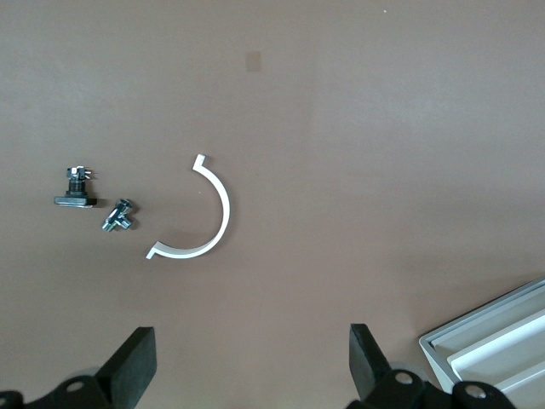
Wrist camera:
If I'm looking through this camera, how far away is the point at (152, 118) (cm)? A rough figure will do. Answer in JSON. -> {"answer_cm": 52}
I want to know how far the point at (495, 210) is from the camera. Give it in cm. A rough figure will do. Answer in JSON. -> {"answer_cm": 57}
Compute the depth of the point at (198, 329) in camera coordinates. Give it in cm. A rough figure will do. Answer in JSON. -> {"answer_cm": 60}
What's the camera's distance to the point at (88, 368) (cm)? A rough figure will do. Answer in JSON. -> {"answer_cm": 61}
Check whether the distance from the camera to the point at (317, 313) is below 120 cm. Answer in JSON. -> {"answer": true}
